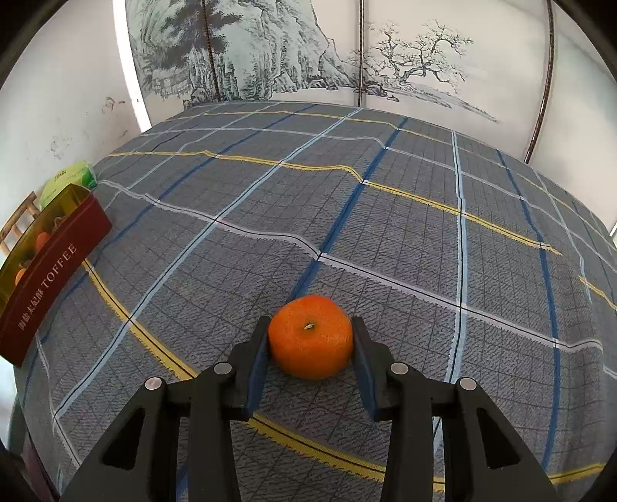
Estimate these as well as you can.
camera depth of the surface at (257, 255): 16.4 cm.
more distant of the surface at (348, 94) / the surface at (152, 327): The surface at (348, 94).
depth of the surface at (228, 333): 12.7 cm.
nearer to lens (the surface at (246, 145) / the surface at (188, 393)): The surface at (188, 393).
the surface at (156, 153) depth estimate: 33.9 cm.
